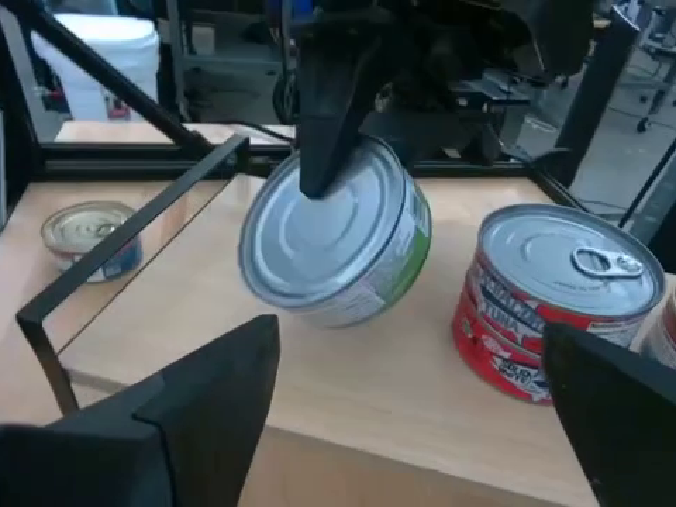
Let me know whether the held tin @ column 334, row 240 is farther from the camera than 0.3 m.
no
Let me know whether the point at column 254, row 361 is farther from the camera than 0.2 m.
no
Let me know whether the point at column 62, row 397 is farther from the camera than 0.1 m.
yes
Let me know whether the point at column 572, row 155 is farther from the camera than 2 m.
no
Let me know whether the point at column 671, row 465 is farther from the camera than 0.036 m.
yes
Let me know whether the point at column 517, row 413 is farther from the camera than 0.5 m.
no
